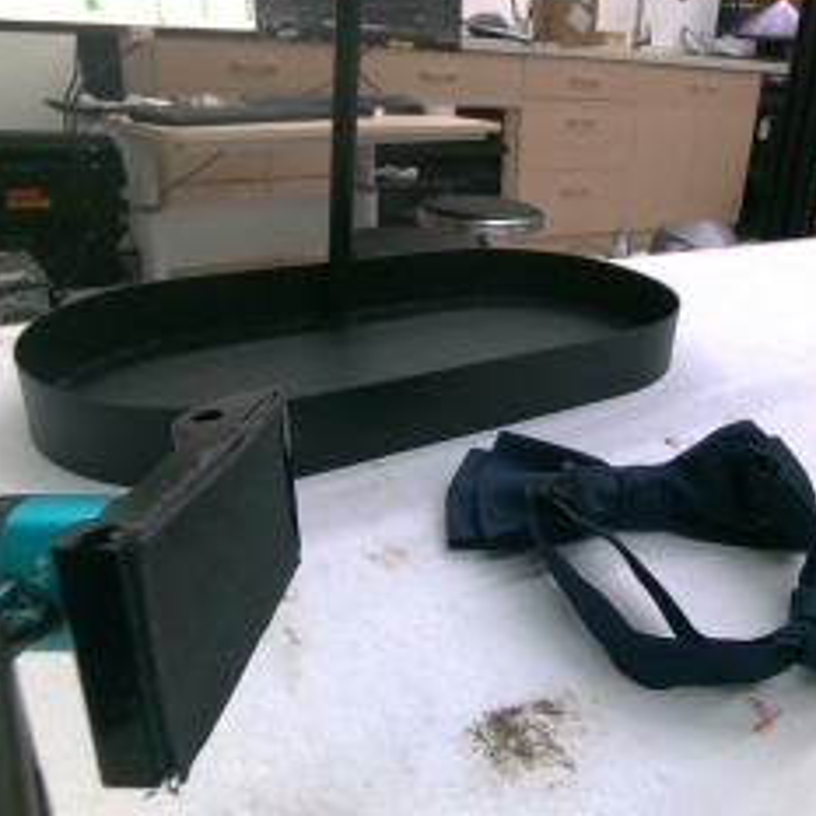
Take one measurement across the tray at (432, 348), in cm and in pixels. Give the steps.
Physical span: about 25.8 cm
Edges: (27, 400), (674, 330)
Span in the image = sqrt((674 - 27)^2 + (400 - 330)^2) = 651 px
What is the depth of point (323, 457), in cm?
26.4
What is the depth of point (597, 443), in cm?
29.8
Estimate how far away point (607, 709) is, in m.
0.175
